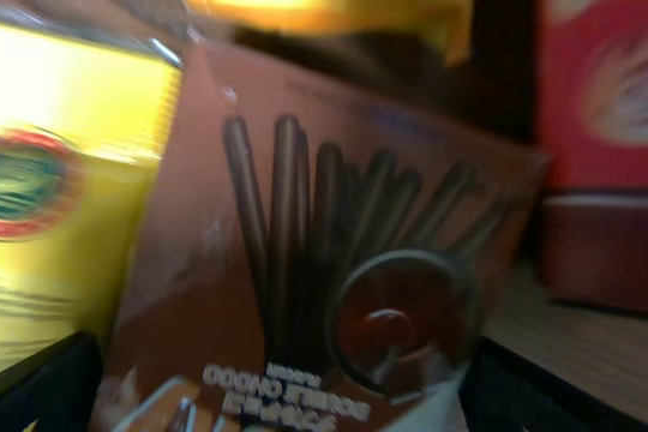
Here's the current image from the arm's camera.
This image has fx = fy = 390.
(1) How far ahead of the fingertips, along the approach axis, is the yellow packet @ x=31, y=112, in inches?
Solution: 0.6 inches
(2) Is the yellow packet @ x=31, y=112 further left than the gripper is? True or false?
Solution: True
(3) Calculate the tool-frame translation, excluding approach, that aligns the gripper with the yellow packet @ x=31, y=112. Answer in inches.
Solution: Left: 2.1 inches, then up: 2.2 inches
